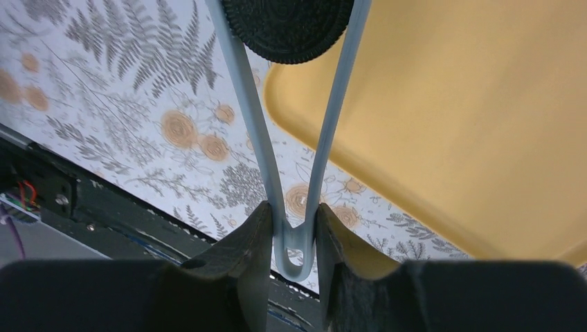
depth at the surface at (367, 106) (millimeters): 246
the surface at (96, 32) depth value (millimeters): 276
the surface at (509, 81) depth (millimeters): 214
